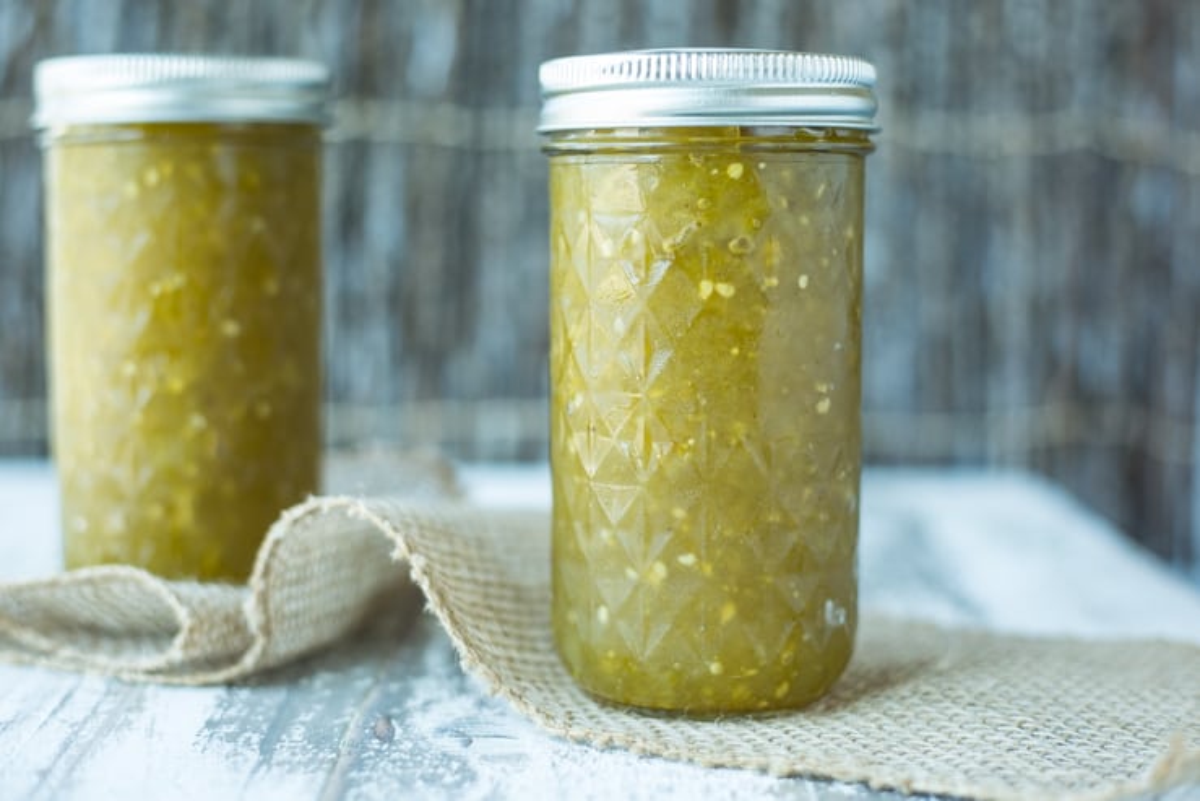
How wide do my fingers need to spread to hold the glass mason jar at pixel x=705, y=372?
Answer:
6.3 cm.
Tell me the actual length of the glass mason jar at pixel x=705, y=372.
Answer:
13.7 cm.
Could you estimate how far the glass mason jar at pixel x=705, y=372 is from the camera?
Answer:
48.0 cm.
